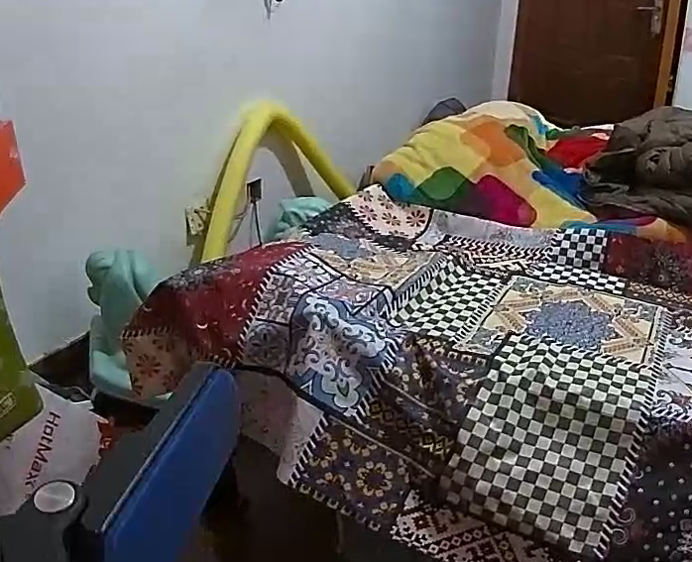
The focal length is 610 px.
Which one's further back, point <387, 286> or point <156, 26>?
Point <156, 26>.
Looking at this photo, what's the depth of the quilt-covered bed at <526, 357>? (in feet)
Around 2.3 feet.
